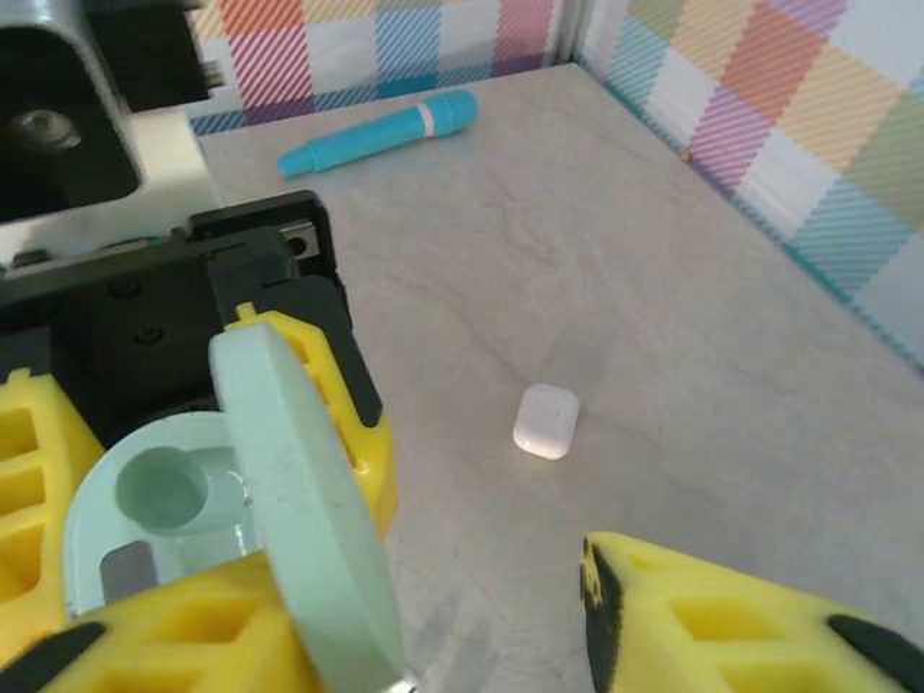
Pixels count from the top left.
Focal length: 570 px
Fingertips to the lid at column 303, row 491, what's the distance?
The distance separating the lid at column 303, row 491 from the fingertips is 40 mm.
